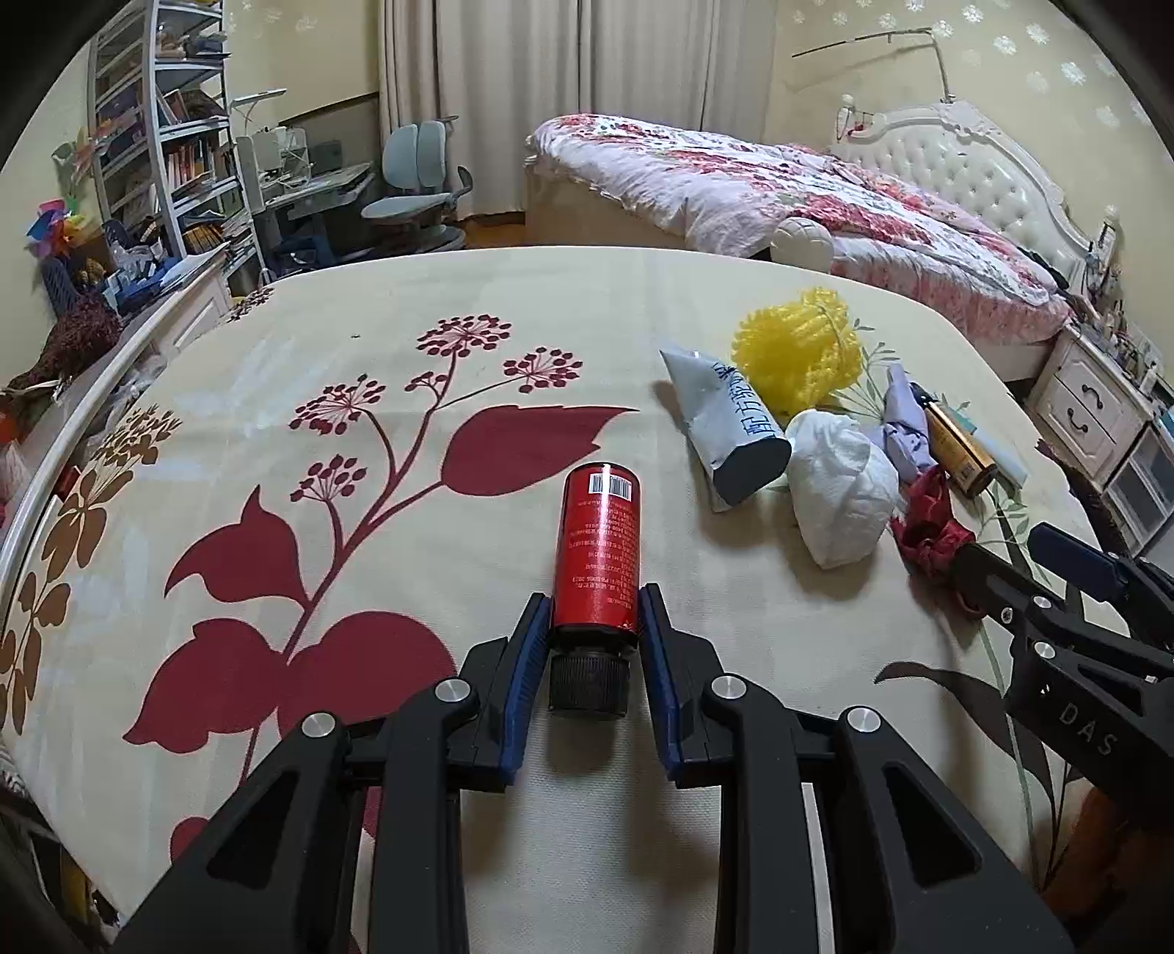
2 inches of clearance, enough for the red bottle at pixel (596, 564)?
Yes.
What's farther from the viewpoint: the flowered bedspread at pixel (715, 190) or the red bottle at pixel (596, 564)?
Farther: the flowered bedspread
